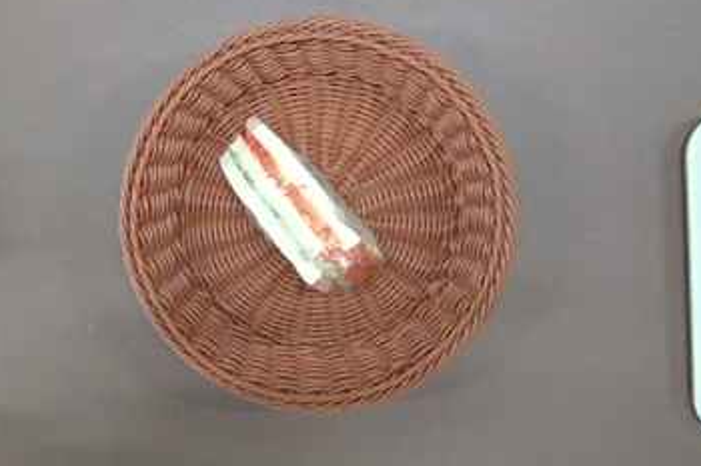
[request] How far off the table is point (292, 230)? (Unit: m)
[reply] Its height is 0.111 m.
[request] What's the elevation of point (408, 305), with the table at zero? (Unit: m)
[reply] Its height is 0.017 m.
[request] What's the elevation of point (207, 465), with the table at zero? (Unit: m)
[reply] It's 0.000 m up.
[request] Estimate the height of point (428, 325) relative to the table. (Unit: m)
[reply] It's 0.033 m up.
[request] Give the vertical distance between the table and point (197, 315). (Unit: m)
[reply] Its height is 0.029 m.
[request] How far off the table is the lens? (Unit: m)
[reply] It's 0.628 m up.
